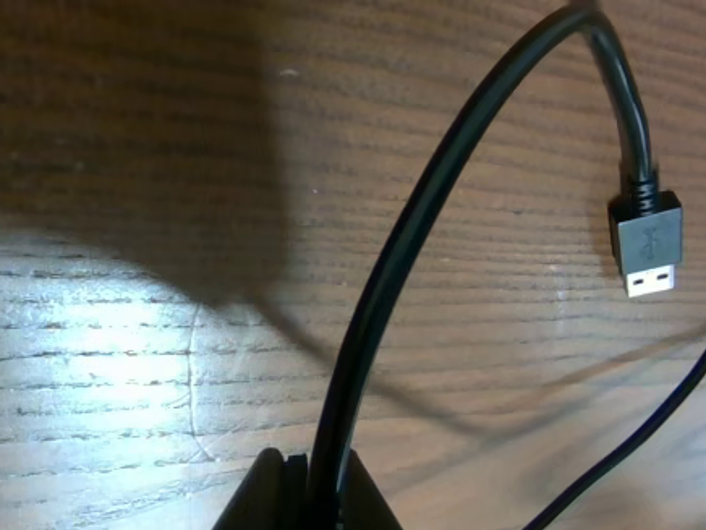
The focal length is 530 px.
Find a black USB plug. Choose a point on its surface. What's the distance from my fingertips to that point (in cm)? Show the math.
Where the fingertips would meet: at (305, 479), depth ≈ 9.5 cm
Black USB plug: at (646, 213), depth ≈ 13.3 cm
Forward = object depth - fingertip depth = 13.3 - 9.5 = 3.8 cm
Right of the fingertips ≈ 8.6 cm
Down from the fingertips ≈ -5.4 cm
Distance = √(forward² + right² + down²) = √(3.8² + 8.6² + (-5.4)²) = 10.8 cm
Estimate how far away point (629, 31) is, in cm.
10.6
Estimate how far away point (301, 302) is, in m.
0.113
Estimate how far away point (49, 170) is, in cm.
8.0
